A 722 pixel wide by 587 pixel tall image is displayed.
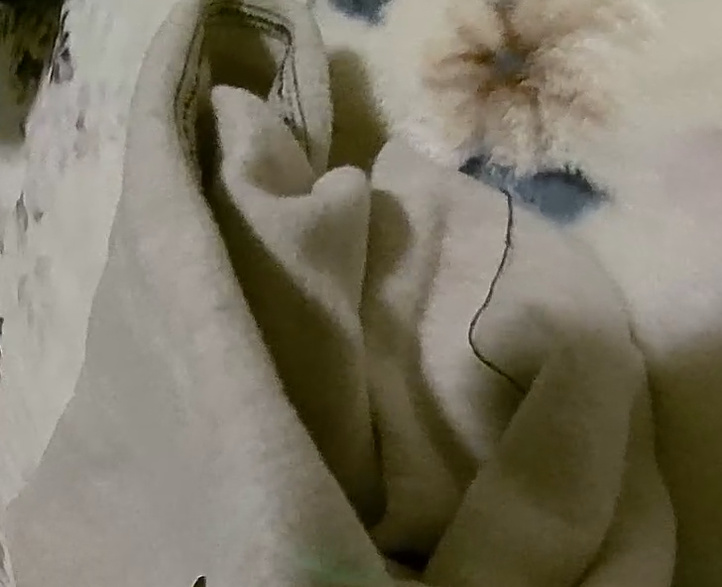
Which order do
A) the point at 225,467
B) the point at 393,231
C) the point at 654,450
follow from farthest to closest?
the point at 393,231
the point at 654,450
the point at 225,467

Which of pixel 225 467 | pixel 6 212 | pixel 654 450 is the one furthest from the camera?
pixel 6 212

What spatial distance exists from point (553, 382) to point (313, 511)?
0.045 metres

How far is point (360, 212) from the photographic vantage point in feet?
0.355

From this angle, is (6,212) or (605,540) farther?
(6,212)

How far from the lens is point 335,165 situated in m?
0.144

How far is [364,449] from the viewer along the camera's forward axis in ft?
0.337

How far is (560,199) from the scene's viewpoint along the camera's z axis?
0.348 feet

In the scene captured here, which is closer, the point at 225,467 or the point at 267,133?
the point at 225,467

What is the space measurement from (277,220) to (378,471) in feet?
0.153

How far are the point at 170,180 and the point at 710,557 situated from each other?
0.114 m

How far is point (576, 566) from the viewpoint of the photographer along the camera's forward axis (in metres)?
0.078

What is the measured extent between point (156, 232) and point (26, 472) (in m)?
0.371

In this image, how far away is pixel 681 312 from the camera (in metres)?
0.092

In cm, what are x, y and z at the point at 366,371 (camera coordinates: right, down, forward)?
(0.1, 1.4, 10.6)

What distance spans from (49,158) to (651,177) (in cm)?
28.1

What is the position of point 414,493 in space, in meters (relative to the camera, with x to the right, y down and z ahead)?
(0.009, 0.034, 0.099)

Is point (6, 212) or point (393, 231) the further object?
point (6, 212)

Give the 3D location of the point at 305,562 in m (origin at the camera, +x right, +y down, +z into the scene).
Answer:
(-0.007, 0.032, 0.067)

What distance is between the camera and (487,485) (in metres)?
0.088

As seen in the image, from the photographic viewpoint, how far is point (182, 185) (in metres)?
0.096

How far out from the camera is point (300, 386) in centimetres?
10.2
